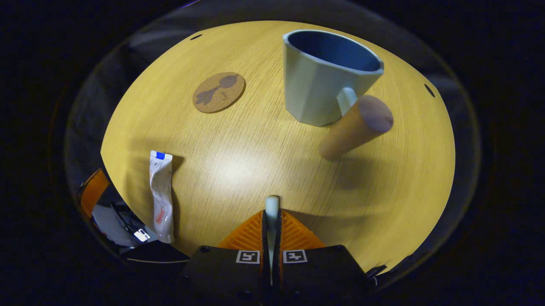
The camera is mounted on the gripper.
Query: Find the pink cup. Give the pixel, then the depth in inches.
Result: can't see any pink cup
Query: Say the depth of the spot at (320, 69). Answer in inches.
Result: 2.5 inches
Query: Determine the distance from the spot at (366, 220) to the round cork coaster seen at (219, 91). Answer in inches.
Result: 11.1 inches
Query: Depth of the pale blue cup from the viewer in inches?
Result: 2.9 inches
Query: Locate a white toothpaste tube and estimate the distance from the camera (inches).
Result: (161, 195), 4.9 inches
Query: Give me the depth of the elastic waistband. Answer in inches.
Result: no elastic waistband in view
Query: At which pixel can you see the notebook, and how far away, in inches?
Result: not found
